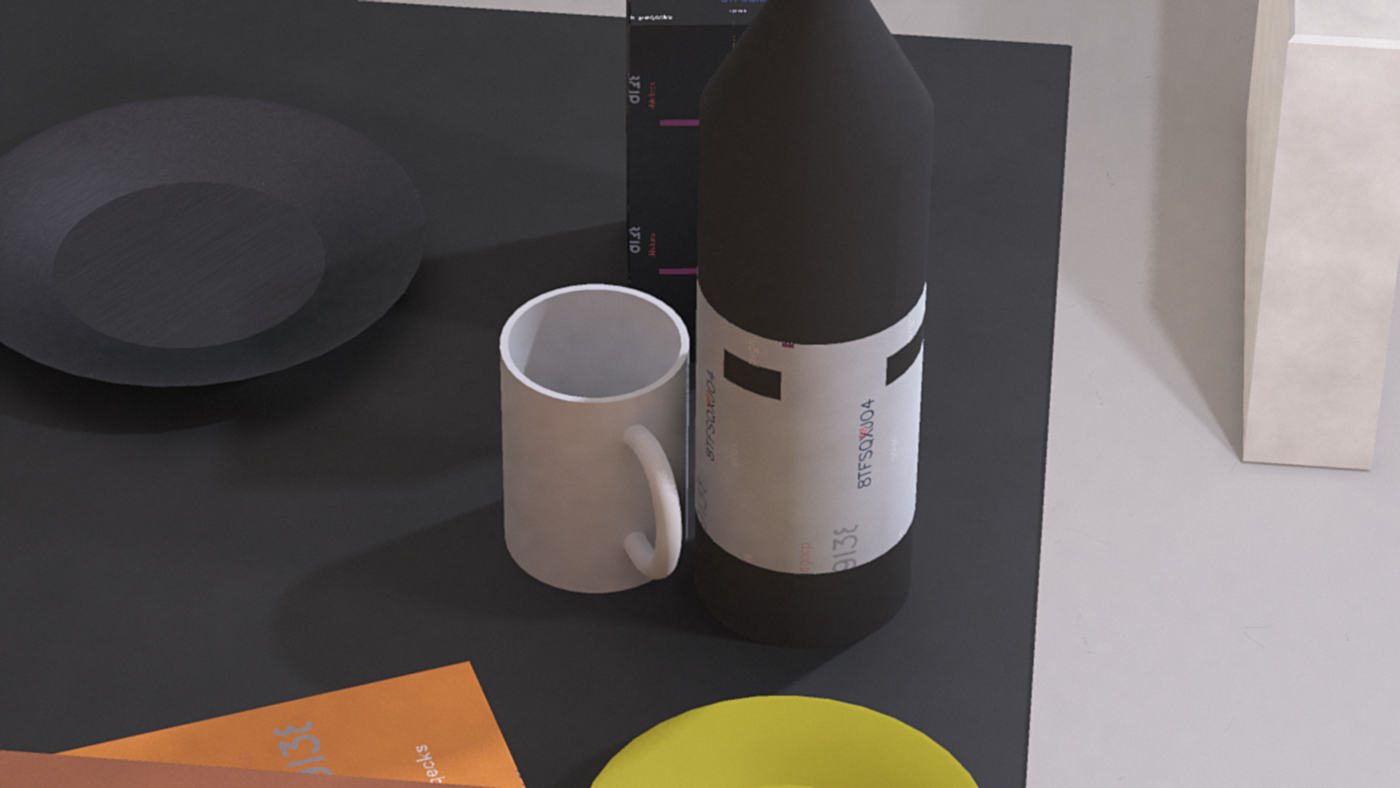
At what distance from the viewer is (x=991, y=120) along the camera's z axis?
2109mm

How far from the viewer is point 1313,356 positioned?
10.399 feet

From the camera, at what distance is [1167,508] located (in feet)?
10.50

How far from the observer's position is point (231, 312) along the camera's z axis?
1988mm

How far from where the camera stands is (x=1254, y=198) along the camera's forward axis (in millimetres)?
3332

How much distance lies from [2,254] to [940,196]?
16.41 inches

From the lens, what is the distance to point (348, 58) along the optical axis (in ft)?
7.03

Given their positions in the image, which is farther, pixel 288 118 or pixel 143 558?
pixel 288 118

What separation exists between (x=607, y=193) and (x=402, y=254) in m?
0.11

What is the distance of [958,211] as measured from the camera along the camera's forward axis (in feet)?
6.74

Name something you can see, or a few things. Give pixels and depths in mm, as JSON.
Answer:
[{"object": "mug", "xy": [595, 437], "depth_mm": 1804}]

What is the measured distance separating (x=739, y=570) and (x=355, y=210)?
0.31 meters

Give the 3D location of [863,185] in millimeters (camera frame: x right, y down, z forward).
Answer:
(60, -77, 1689)

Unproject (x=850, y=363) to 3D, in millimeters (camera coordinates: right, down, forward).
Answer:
(57, -12, 1742)

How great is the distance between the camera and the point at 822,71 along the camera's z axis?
1.68 meters

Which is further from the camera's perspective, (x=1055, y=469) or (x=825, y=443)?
(x=1055, y=469)

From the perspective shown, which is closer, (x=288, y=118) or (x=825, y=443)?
(x=825, y=443)

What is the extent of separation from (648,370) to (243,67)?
36.1cm
